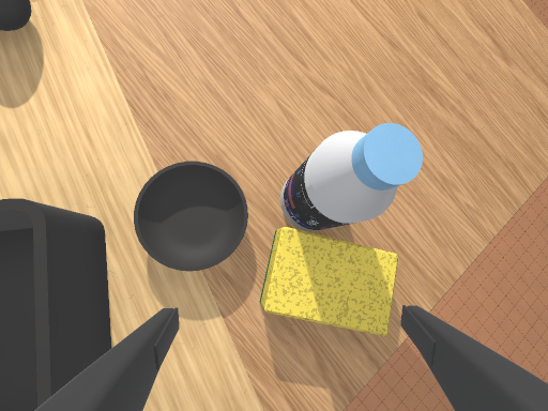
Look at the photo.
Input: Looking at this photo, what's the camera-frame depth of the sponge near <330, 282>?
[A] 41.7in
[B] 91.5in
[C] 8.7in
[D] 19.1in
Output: C
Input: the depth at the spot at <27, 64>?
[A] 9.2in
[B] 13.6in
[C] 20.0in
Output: A
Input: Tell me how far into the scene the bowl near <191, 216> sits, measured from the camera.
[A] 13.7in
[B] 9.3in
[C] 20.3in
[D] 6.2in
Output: B
